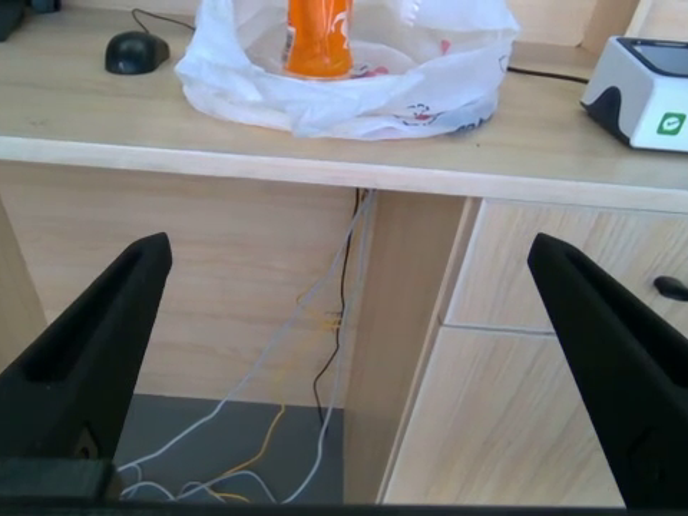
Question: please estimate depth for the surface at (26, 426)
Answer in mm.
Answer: 66 mm

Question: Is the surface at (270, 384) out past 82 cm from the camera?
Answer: yep

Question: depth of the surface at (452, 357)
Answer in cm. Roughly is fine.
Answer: 47 cm

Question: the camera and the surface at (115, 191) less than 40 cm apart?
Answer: nope

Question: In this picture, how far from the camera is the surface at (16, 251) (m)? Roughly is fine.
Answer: 0.91 m

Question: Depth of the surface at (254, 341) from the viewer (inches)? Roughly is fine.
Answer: 43 in

